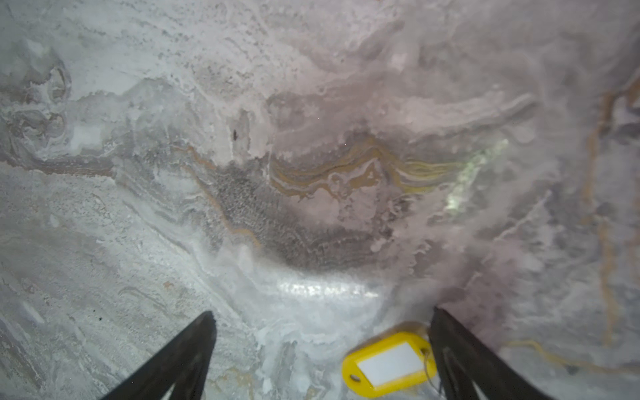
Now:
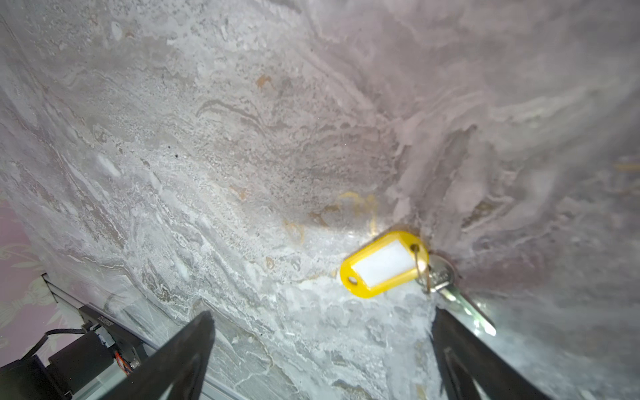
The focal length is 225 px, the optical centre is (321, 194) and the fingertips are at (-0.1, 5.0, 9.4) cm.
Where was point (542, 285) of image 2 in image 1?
out of view
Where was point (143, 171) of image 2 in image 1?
[68, 324]
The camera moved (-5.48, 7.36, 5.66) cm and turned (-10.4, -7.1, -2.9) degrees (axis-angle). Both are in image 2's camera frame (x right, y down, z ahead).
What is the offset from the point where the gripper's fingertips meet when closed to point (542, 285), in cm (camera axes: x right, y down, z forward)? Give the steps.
Match in image 1: out of view, so can't triangulate
Estimated depth ≈ 8.4 cm
Right of the camera ≈ 8.3 cm
Down from the camera ≈ 3.2 cm
From the fingertips = (right, down, depth) - fingertips = (8.3, 3.2, 8.4) - (-0.1, 5.0, 9.4) = (8.4, -1.8, -1.0) cm
Between the fingers? no
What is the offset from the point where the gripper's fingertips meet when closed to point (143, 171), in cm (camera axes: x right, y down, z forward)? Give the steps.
Match in image 1: (68, 324)
Lens distortion: small, but non-square pixels can throw off triangulation
Estimated depth ≈ 18.2 cm
Right of the camera = (x - centre x) × depth / focal length = (143 - 321) × 18.2 / 225 = -14.4 cm
Down from the camera = (y - centre y) × depth / focal length = (171 - 194) × 18.2 / 225 = -1.9 cm
From the fingertips = (right, down, depth) - fingertips = (-14.4, -1.9, 18.2) - (-0.1, 5.0, 9.4) = (-14.3, -6.9, 8.8) cm
Between the fingers? no
